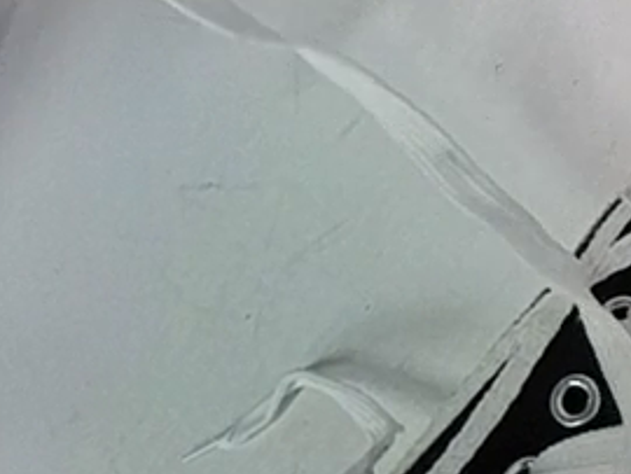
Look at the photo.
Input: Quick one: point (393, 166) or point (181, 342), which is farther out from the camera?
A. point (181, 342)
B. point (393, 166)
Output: A
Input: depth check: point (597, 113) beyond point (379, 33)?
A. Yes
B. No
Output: B
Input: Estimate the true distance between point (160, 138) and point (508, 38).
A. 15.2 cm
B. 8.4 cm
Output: A
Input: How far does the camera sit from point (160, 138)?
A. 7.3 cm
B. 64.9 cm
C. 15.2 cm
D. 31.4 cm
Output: D
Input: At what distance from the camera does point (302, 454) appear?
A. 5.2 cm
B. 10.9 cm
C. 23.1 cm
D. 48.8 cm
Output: C
